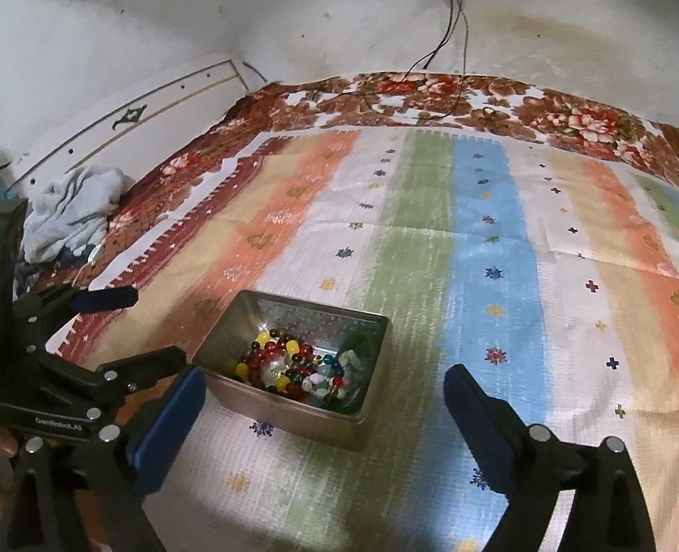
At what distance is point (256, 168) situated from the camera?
2.109ft

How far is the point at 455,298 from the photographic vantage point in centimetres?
32.5

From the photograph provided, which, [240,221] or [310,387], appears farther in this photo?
[240,221]

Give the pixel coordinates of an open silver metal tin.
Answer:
[296,422]

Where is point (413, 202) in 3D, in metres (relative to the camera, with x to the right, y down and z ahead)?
(0.116, -0.115, 0.471)

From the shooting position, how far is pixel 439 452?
0.684ft

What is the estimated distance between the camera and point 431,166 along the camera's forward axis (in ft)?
1.813

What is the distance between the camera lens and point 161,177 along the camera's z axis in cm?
72.0

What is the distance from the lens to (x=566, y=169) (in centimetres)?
50.9

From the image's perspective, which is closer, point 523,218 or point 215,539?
point 215,539

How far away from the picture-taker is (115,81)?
659mm

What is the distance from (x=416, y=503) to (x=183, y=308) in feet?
1.114

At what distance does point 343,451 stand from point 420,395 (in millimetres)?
83

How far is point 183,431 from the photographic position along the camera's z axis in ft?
0.272

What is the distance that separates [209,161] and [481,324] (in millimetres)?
749

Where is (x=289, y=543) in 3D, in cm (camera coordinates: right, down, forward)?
(-3.7, 20.8, 17.1)

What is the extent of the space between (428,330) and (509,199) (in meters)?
0.301

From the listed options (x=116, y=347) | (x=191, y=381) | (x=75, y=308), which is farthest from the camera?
(x=116, y=347)
